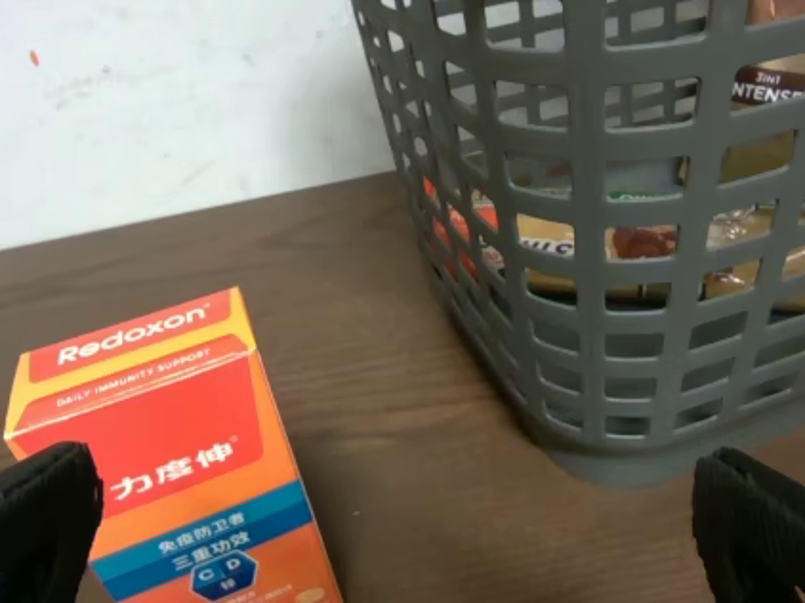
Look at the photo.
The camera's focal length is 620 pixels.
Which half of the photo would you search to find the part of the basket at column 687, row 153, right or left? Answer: Right
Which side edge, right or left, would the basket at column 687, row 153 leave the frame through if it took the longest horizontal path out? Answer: Left
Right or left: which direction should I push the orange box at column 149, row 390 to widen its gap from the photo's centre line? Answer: Left
